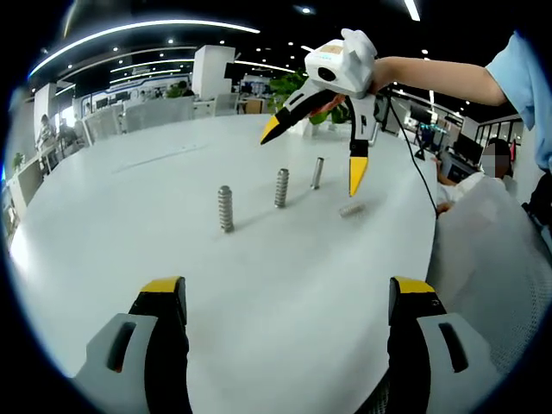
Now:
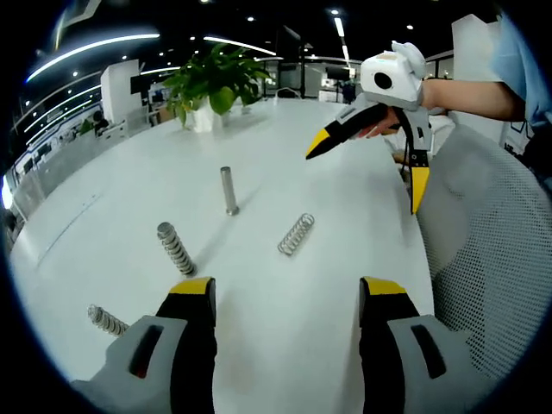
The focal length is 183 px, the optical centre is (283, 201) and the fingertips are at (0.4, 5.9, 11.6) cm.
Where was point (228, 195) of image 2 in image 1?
[317, 176]
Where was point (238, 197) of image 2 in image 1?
[319, 182]
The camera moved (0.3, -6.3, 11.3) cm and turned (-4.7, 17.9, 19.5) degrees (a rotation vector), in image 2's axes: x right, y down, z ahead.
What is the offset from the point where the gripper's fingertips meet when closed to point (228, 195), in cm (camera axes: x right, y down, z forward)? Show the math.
Match in image 1: (317, 176)
Lens distortion: small
With the camera's turn undone = (317, 176) rotated by (4.7, -17.9, -19.5) degrees = (247, 160)
Shift in y = 160 - 195 = -35 px
Pixels from centre = 160 - 201 = -41 px
Depth = (focal length * move down - pixels from centre * move ahead) / shift = (183 * (-6.3) - (-41) * 11.3) / (-35) = (-1152.9 - (-463.3)) / (-35) = -689.6 / (-35) = 19.7 cm
Right of the camera = (x - centre x) * depth / focal length = (228 - 283) * 19.7 / 183 = -5.9 cm
Down from the camera = (y - centre y) * depth / focal length = (195 - 201) * 19.7 / 183 = -0.6 cm
Offset = (right, down, depth) - fingertips = (-5.9, -0.6, 19.7) - (0.4, 5.9, 11.6) = (-6.3, -6.5, 8.1) cm
Between the fingers? no
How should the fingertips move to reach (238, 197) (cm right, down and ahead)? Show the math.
Match in image 1: (319, 182)
Lens distortion: small
With the camera's turn undone = (319, 182) rotated by (4.7, -17.9, -19.5) degrees = (251, 166)
Shift in y = 166 - 197 = -31 px
Pixels from centre = 166 - 201 = -35 px
Depth = (focal length * move down - pixels from centre * move ahead) / shift = (183 * (-6.3) - (-35) * 11.3) / (-31) = (-1152.9 - (-395.5)) / (-31) = -757.4 / (-31) = 24.4 cm
Right of the camera = (x - centre x) * depth / focal length = (238 - 283) * 24.4 / 183 = -6.0 cm
Down from the camera = (y - centre y) * depth / focal length = (197 - 201) * 24.4 / 183 = -0.5 cm
Offset = (right, down, depth) - fingertips = (-6.0, -0.5, 24.4) - (0.4, 5.9, 11.6) = (-6.4, -6.4, 12.8) cm
Between the fingers? no
